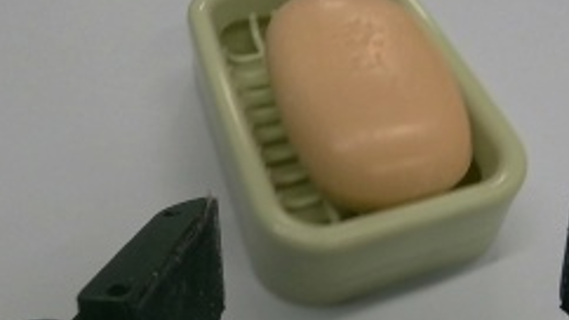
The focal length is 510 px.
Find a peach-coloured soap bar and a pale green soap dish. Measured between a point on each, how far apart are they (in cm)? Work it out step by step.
Peach-coloured soap bar: pixel (370, 107), depth ~ 14.7 cm
Pale green soap dish: pixel (330, 255), depth ~ 14.0 cm
Offset in the image plane ~ 4.3 cm
Depth offset = 14.7 - 14.0 = 0.7 cm
Total distance = sqrt(offset in the image plane**2 + depth offset**2) = sqrt(4.3**2 + 0.7**2) = 4.4 cm
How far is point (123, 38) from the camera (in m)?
0.226
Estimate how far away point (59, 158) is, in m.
0.187
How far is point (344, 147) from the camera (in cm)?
14.4
